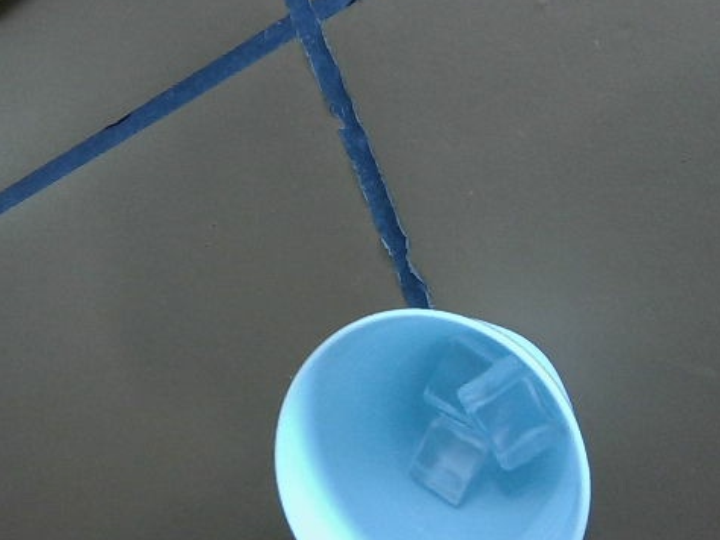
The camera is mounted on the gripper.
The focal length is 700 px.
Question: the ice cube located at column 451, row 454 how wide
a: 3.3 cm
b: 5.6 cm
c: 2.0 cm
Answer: c

